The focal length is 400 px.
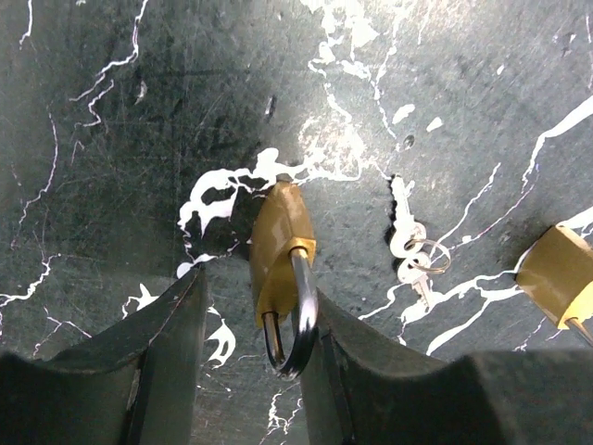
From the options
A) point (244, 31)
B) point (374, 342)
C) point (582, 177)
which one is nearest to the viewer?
point (374, 342)

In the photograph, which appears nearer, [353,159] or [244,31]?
[244,31]

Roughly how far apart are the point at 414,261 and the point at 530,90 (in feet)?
0.226

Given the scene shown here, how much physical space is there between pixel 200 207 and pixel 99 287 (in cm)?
5.3

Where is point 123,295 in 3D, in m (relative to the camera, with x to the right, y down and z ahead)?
(-0.067, 0.028, 0.149)

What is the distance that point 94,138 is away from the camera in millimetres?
112

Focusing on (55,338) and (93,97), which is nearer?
(93,97)

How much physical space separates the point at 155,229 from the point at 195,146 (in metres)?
0.035

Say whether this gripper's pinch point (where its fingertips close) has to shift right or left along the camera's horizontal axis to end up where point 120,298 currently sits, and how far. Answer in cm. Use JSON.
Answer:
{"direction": "left", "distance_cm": 5.0}

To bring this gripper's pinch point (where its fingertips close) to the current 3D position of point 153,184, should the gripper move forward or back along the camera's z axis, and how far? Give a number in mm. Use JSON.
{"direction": "back", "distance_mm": 24}

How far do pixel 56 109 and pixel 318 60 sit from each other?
0.244 feet

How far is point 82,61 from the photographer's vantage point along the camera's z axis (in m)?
0.100

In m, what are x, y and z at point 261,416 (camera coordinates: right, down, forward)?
(-0.019, 0.105, 0.215)

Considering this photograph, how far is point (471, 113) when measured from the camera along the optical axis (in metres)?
0.130

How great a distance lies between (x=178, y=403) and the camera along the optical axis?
0.090m

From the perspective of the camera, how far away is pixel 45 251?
0.431ft

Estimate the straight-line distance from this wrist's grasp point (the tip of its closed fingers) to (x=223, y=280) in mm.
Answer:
11

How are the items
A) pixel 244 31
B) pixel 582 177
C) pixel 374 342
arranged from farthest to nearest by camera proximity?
pixel 582 177 → pixel 244 31 → pixel 374 342

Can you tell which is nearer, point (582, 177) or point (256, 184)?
point (256, 184)

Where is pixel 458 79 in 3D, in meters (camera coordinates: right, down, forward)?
(0.047, -0.042, 0.123)

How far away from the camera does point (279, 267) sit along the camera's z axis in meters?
0.115

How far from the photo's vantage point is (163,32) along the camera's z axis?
0.100 meters

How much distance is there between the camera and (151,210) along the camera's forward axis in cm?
13.0

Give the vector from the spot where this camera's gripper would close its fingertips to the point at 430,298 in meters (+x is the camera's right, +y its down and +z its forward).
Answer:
(0.076, 0.013, 0.030)

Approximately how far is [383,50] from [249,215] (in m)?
0.065

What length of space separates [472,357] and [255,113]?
97 mm

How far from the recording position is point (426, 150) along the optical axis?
135 millimetres
